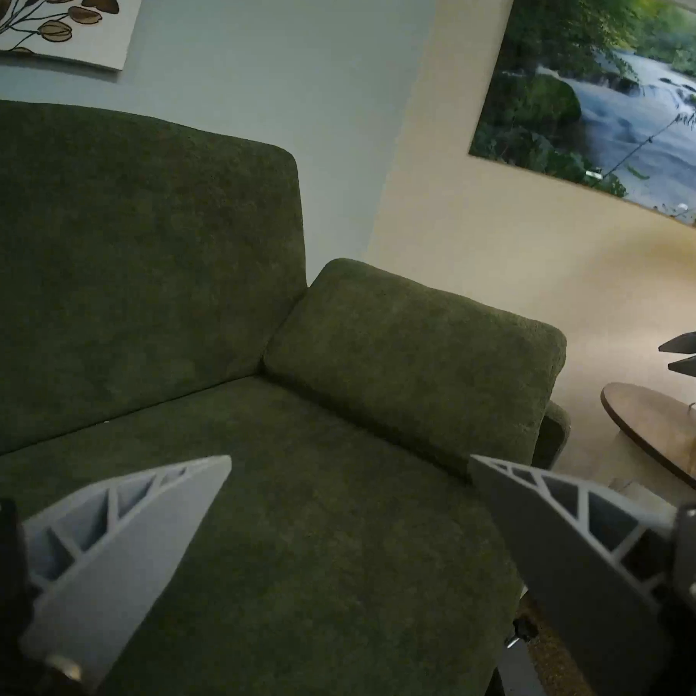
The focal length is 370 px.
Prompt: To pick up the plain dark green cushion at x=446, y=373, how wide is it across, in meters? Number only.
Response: 0.267

